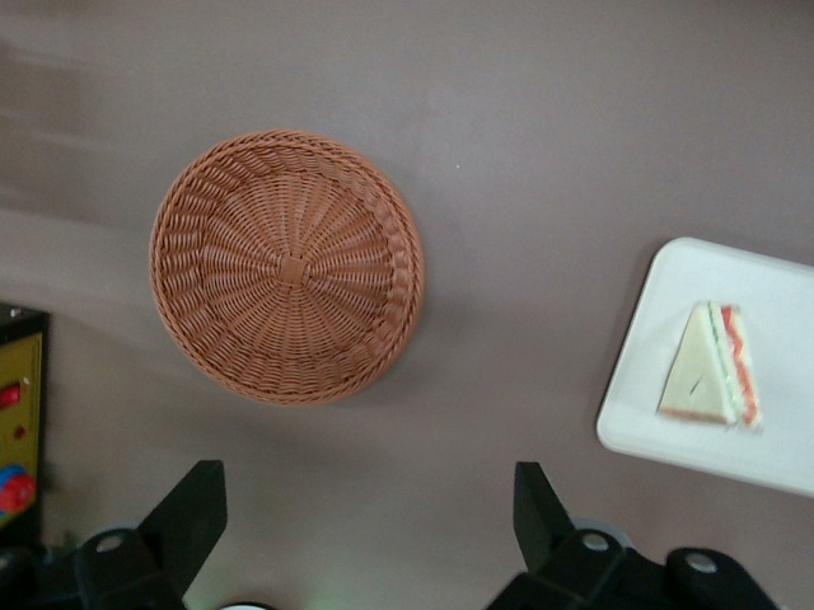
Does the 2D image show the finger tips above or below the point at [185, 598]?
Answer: Above.
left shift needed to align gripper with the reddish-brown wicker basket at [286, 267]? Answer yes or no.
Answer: Yes.
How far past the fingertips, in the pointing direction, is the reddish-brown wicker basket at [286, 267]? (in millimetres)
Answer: About 408 millimetres.
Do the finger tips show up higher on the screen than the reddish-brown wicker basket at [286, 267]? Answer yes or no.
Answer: No.
